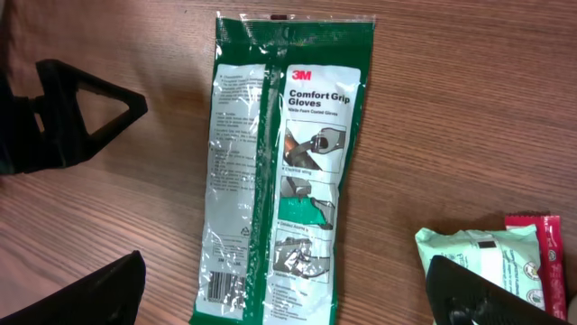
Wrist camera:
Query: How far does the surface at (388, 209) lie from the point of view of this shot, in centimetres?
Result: 24.5 centimetres
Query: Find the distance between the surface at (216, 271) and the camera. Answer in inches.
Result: 10.9 inches
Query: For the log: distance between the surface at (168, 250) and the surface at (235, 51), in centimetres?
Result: 21.6 centimetres
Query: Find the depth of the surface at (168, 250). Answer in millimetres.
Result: 311 millimetres
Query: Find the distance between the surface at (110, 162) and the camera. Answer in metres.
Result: 0.323 metres
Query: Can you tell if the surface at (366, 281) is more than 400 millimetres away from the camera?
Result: no
